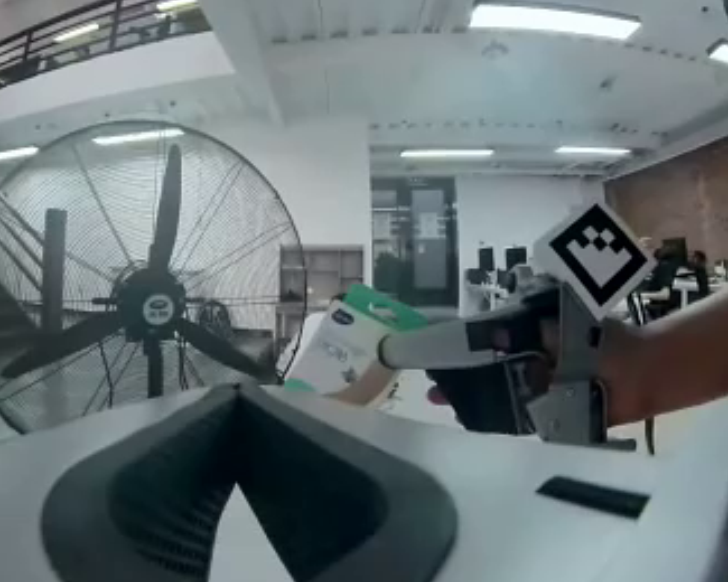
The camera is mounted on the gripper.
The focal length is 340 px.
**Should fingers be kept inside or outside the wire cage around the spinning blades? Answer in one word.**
Outside

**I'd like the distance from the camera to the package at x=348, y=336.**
About 11 inches.

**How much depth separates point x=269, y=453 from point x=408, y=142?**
About 153 inches.

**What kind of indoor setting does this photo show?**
An office or workshop space

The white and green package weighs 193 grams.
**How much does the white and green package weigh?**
The white and green package weighs 193 grams.

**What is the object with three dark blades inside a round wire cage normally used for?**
Moving air to cool people

